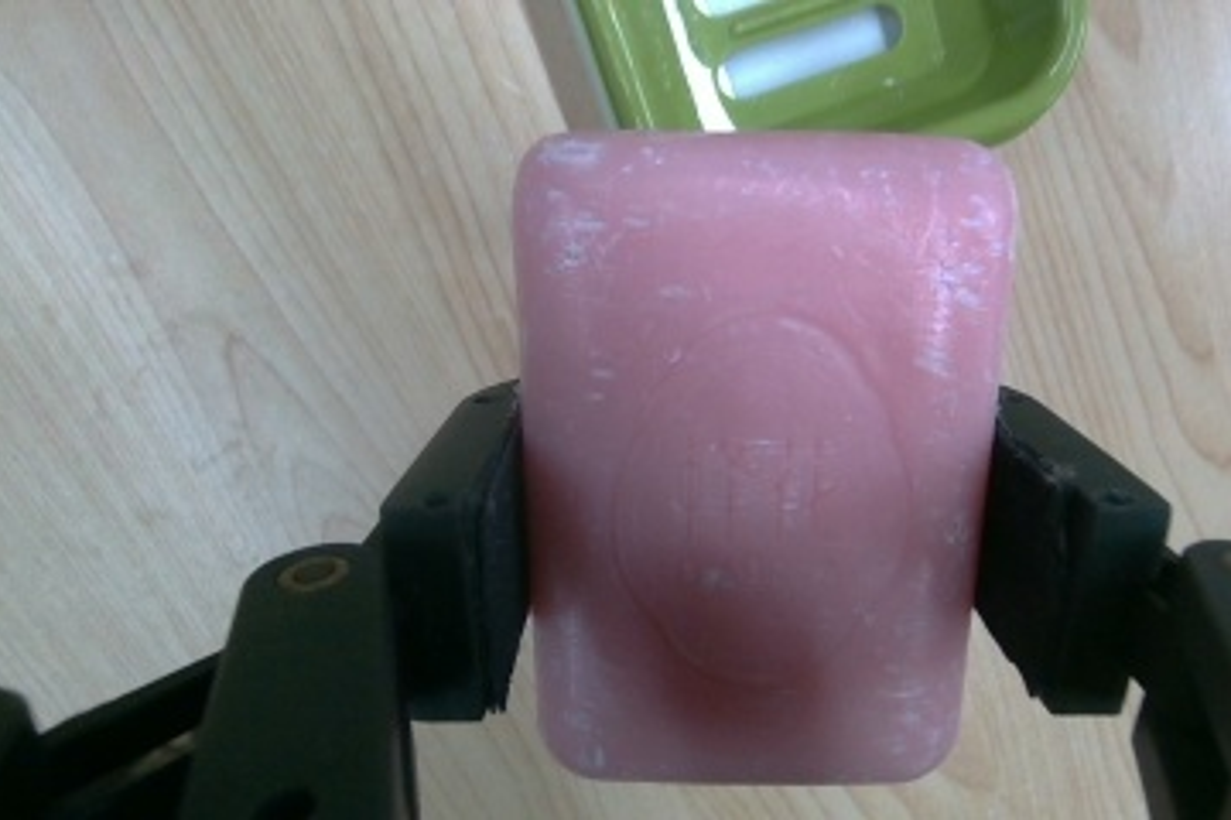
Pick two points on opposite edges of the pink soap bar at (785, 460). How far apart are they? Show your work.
Physical size ~ 4.5 cm
Opposite edges: (525, 455), (987, 465)
Size in the image = sqrt((987 - 525)**2 + (465 - 455)**2) = 462 px
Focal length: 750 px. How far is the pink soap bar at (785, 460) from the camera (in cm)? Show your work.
Depth = focal length * physical size / size in the image = 750 * 4.5 / 462 = 7.3 cm
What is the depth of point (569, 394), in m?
0.070
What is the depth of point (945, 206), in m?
0.062
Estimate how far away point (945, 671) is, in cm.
7.5
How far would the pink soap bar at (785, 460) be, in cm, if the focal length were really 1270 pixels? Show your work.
Depth = focal length * physical size / size in the image = 1270 * 4.5 / 462 = 12.4 cm
